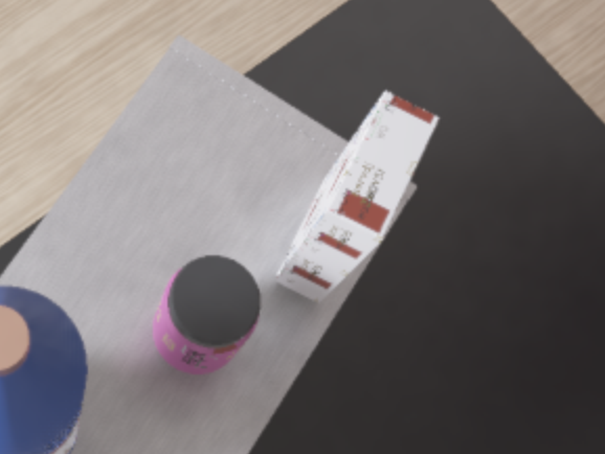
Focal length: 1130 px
Query: Of the two, the jar near (206, 314) and the bottle near (5, 381), which is closest to the camera? Answer in a sentence.
Result: Of the jar near (206, 314) and the bottle near (5, 381), the one in front from the camera's view is the bottle.
Query: How far is the box near (356, 197) to the jar near (206, 314), in centimetres? Answer in a sentence.
Result: As the crow flies, the box near (356, 197) to the jar near (206, 314) is 12.3 centimetres.
Query: How far does the box near (356, 197) lie from the point of view of this shot, in centimetres? Answer in a sentence.
Result: From where the picture was taken, the box near (356, 197) is about 70.2 centimetres away.
Query: Estimate, in the real 3D scene, the distance from point (118, 342) to the bottle near (5, 381). Answer in centimetres. Answer in a sentence.
Result: Measured point to point, point (118, 342) and the bottle near (5, 381) are 30.3 centimetres apart.
